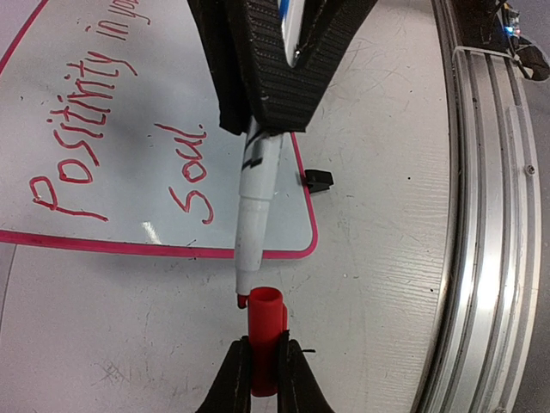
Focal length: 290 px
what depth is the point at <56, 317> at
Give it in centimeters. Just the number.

35.2

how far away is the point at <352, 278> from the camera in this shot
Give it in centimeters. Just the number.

25.9

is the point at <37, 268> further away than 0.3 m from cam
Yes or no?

yes

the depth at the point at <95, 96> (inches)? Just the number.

6.9

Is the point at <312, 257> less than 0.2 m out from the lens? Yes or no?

no

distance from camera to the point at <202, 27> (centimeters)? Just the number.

7.3

